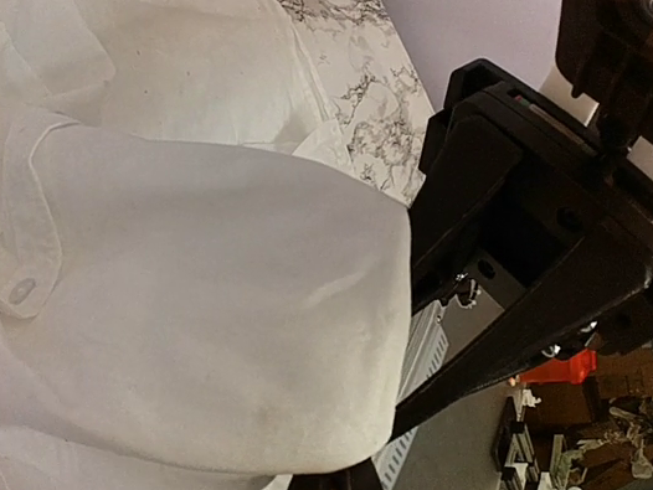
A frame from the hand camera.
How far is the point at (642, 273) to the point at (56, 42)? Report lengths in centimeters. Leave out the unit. 29.7
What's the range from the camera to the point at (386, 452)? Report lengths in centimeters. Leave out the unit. 39.4
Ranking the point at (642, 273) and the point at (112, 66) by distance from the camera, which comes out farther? point at (112, 66)
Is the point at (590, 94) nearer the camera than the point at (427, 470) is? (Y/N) Y
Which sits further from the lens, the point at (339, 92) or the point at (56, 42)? point at (339, 92)
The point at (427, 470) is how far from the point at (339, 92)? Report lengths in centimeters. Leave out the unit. 45.7
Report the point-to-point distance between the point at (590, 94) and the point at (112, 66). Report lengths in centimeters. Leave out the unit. 26.3
